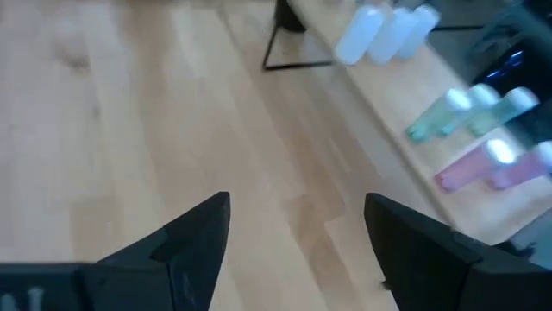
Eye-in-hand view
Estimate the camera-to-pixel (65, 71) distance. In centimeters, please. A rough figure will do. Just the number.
40
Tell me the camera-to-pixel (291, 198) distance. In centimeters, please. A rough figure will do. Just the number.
39
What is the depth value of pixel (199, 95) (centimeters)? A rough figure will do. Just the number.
44
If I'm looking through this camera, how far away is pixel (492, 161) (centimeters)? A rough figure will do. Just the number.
24
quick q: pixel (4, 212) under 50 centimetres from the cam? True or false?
true
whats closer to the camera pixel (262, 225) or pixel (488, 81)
pixel (262, 225)
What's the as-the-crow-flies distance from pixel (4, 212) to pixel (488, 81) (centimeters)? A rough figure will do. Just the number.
313
